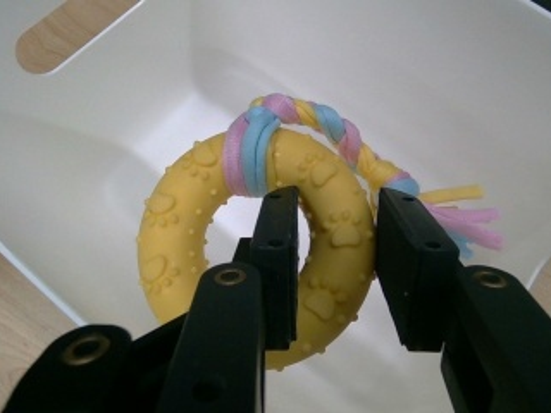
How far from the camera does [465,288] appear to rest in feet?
0.214

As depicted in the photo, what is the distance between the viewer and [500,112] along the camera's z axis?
7.15 inches

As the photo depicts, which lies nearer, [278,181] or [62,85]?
[278,181]

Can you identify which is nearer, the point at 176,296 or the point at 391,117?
the point at 176,296

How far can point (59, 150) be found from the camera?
0.235 m

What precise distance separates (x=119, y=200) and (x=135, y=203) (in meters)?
0.011

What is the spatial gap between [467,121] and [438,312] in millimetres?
162

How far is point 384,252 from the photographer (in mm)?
90

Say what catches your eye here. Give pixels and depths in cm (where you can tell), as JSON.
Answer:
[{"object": "white bin", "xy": [546, 110], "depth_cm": 16.2}, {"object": "yellow rubber ring toy", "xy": [202, 240]}]

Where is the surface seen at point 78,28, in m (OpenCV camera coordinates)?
(-0.161, -0.147, 0.320)

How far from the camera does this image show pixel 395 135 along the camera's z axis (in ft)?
0.814

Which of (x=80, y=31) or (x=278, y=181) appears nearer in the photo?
(x=278, y=181)

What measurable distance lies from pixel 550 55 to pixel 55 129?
10.08 inches

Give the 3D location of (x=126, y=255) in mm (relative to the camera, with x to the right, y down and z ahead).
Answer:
(-97, 32, 256)

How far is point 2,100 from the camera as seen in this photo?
197 mm

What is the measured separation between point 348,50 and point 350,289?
0.179m

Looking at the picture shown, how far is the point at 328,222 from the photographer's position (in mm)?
97

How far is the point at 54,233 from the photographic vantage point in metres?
0.209
